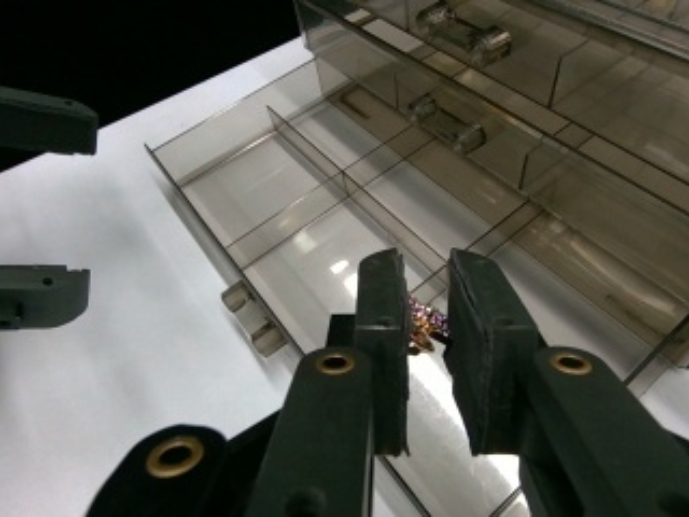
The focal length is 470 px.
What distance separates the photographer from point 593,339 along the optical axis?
0.171m

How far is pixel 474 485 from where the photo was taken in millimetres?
150

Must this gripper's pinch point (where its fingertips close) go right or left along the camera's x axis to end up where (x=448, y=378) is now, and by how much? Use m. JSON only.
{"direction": "right", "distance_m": 0.021}

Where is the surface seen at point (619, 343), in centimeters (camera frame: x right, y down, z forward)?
(10.4, 3.2, 16.8)

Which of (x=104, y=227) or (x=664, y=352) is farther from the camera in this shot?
(x=104, y=227)

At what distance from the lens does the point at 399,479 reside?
127 millimetres

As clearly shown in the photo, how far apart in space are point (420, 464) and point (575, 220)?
0.100 metres

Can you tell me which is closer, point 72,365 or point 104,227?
point 72,365

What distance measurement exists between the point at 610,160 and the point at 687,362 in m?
0.077

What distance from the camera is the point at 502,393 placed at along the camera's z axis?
7.2 cm

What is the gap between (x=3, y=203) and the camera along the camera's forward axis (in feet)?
0.915

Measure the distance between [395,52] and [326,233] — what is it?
0.086 meters

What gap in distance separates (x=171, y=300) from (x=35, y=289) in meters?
0.073

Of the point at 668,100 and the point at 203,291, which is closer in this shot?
the point at 668,100

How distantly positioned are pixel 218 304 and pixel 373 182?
9.7cm

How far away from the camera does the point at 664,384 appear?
6.19 inches

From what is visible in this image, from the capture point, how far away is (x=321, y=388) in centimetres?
6.4

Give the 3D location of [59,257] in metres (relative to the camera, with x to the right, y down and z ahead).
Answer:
(-0.142, -0.001, 0.246)

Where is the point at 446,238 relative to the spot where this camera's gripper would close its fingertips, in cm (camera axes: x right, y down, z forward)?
(2.9, -1.6, 10.0)

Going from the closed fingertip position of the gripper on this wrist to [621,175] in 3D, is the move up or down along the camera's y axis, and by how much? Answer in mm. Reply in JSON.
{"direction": "up", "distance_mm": 32}

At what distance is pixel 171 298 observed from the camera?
21.9 centimetres

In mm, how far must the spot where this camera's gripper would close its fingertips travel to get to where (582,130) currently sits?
78

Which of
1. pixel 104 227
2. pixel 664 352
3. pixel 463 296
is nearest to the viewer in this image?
pixel 463 296

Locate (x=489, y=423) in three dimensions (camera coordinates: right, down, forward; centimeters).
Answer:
(2.3, 2.7, 7.3)

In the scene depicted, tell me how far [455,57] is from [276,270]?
117 millimetres

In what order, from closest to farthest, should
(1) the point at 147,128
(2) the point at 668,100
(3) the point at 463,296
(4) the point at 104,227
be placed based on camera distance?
(3) the point at 463,296 < (2) the point at 668,100 < (4) the point at 104,227 < (1) the point at 147,128

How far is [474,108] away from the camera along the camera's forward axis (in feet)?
0.557
